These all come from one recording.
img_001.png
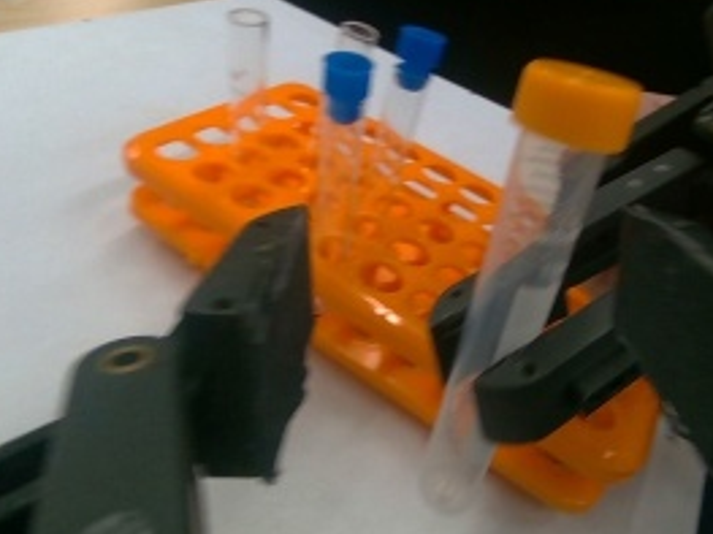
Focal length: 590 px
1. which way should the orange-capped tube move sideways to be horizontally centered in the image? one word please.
Left
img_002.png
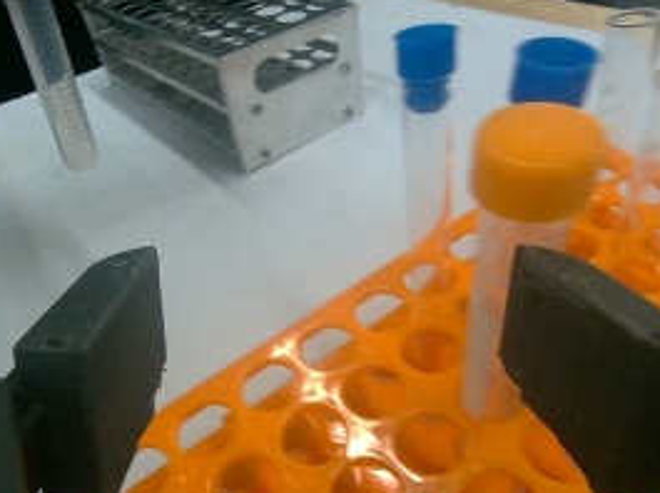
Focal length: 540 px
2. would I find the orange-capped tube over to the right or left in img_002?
Right
